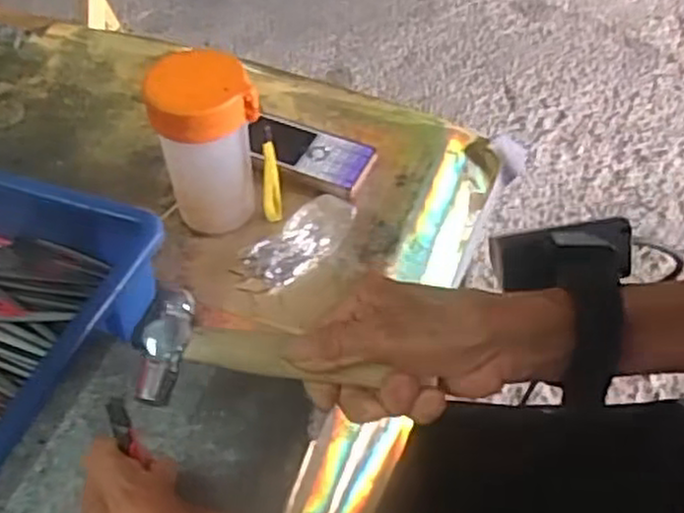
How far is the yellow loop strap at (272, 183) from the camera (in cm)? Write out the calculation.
Opposite edges: (268, 131), (273, 223)
Real size parallel to the image plane ≈ 6.9 cm
Size in the image = √((273 − 268)² + (223 − 131)²) = 92 px
Focal length ≈ 730 px
Depth = focal length × real size ÷ size in the image = 730 × 6.9 ÷ 92 = 54.8 cm
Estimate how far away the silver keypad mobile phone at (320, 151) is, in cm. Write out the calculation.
Opposite edges: (249, 135), (368, 173)
Real size parallel to the image plane ≈ 10.5 cm
Size in the image = √((368 − 249)² + (173 − 135)²) = 125 px
Depth = focal length × real size ÷ size in the image = 730 × 10.5 ÷ 125 = 61.3 cm
